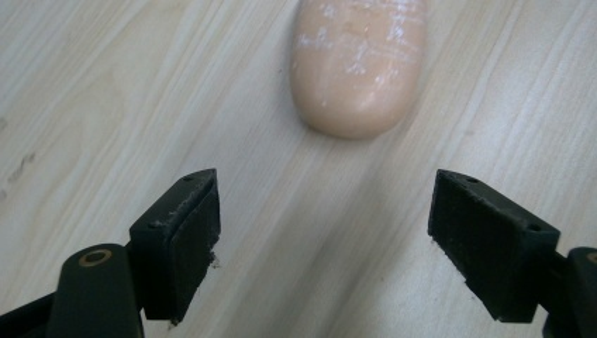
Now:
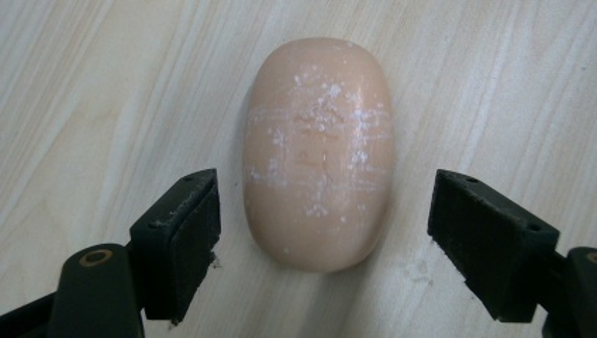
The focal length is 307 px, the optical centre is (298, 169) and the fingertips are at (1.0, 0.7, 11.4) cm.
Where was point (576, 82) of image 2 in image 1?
out of view
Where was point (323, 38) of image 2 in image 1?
out of view
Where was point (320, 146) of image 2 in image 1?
[364, 20]
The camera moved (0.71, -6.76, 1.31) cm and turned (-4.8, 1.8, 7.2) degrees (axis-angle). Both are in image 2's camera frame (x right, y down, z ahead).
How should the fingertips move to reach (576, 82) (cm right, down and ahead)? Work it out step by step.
Match in image 1: out of view, so can't triangulate
Depth by eye ≈ 13.2 cm
Right of the camera ≈ 12.1 cm
Down from the camera ≈ -3.8 cm
From the fingertips = (right, down, depth) - fingertips = (12.1, -3.8, 13.2) - (1.0, 0.7, 11.4) = (11.1, -4.5, 1.8) cm
Is that point where the fingertips would close? no
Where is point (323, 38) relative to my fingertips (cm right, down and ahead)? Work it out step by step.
Match in image 1: out of view, so can't triangulate
Depth by eye ≈ 12.3 cm
Right of the camera = (x - centre x) × depth / focal length = (323 - 298) × 12.3 / 307 = 1.0 cm
Down from the camera = (y - centre y) × depth / focal length = (38 - 169) × 12.3 / 307 = -5.2 cm
From the fingertips = (right, down, depth) - fingertips = (1.0, -5.2, 12.3) - (1.0, 0.7, 11.4) = (0.0, -5.9, 0.9) cm
Is that point where the fingertips would close? no
